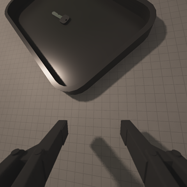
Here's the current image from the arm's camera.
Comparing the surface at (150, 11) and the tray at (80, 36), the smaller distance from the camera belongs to the surface at (150, 11).
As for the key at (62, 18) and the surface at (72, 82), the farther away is the key at (62, 18).
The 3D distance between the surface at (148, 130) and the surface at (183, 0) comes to 21.5cm.
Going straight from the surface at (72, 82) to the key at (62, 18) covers 14.6cm.
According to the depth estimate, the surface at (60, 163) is 13.4cm from the camera.
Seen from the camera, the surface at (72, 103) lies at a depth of 15.1cm.
